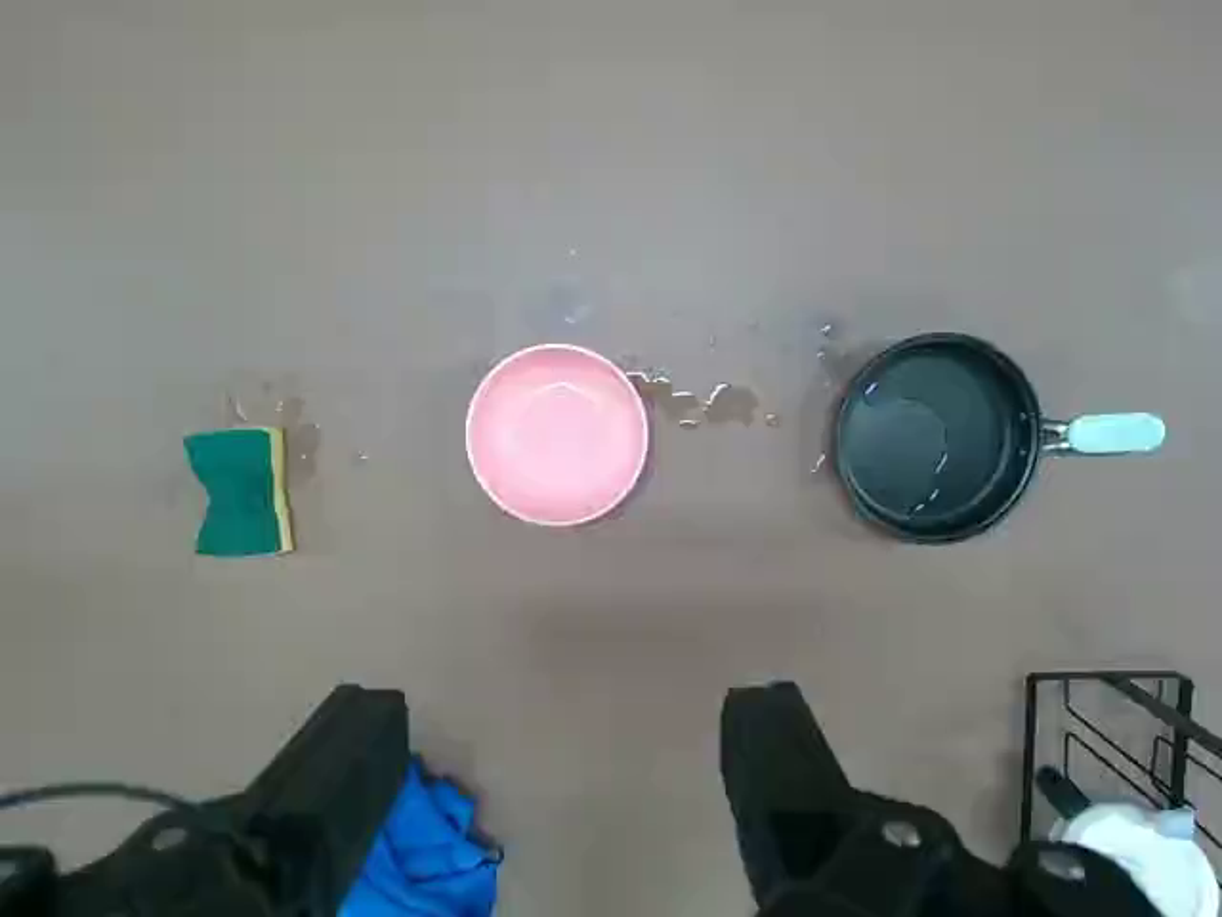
> What distance is there between the sponge at x=235, y=463 and the black pan at x=944, y=430?
564 millimetres.
> Does the pink bowl at x=558, y=421 measure less than 300 millimetres from side to side?
Yes.
> How far is the pink bowl at x=558, y=421 from where the picture was taken?
589 millimetres.
